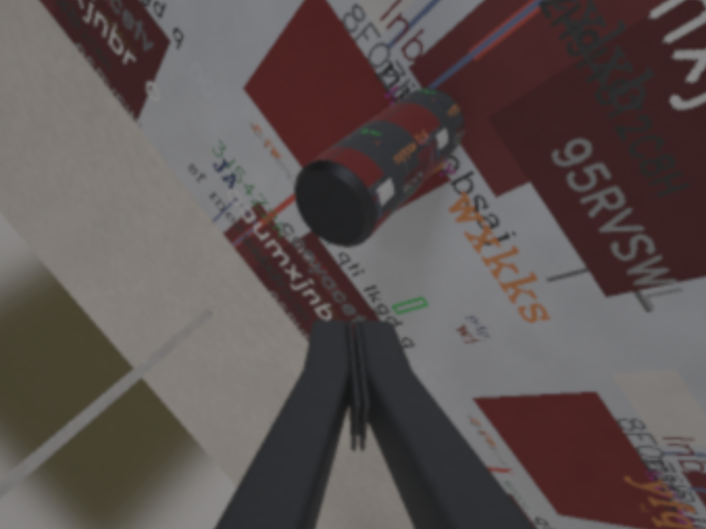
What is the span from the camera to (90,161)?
2.166 meters

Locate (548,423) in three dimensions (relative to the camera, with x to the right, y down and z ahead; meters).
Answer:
(0.180, 0.151, 0.432)

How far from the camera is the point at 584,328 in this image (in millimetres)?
354

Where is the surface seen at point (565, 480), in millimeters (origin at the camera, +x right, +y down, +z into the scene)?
(209, 219, 464)

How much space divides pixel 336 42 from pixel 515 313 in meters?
0.261

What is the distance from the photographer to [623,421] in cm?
38.6

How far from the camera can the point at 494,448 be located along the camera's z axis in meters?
0.496

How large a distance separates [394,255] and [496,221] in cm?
10.2

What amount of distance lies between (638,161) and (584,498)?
36.0 cm

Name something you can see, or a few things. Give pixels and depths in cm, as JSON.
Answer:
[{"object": "can", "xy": [377, 167], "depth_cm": 22.8}]

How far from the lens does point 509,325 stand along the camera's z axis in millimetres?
390

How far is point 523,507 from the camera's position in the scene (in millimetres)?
529

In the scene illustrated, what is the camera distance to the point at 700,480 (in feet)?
1.245

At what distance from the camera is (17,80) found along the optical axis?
2.100 meters
